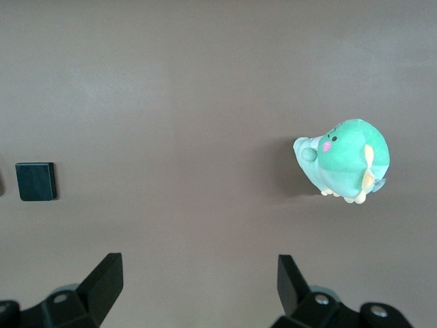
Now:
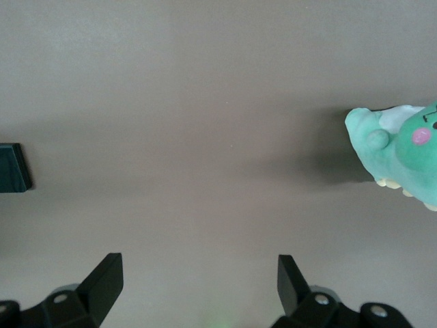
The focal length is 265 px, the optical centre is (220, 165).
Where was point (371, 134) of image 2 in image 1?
[303, 151]
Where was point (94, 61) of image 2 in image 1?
[115, 104]
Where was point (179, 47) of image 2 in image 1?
[174, 96]
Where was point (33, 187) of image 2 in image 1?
[57, 197]
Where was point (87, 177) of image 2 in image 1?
[100, 189]
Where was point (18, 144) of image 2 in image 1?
[52, 163]
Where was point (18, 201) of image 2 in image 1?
[43, 209]
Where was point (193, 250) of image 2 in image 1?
[181, 254]
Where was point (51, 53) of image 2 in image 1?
[86, 99]
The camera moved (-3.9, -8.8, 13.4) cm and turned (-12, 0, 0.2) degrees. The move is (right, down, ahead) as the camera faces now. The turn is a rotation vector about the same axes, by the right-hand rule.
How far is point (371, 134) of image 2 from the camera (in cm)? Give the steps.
Match in image 1: (303, 151)
Lens distortion: small
Without the rotation = (303, 151) rotated by (12, 0, -0.2) degrees = (306, 94)
Disparity in x = 306 − 371 = -65 px
Pixels from centre = 306 − 220 = 86 px
Depth = (focal length × move right − pixels from centre × move ahead) / disparity = (265 × (-3.9) − 86 × 13.4) / (-65) = (-1033.5 − 1152.4) / (-65) = -2185.9 / (-65) = 33.6 cm
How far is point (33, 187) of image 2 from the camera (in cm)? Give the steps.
Match in image 1: (57, 197)
Lens distortion: small
Without the rotation = (57, 197) rotated by (12, 0, -0.2) degrees = (58, 142)
Disparity in y = 142 − 187 = -45 px
Pixels from centre = 142 − 165 = -23 px
Depth = (focal length × move down − pixels from centre × move ahead) / disparity = (265 × (-8.8) − (-23) × 13.4) / (-45) = (-2332 − (-308.2)) / (-45) = -2023.8 / (-45) = 45.0 cm
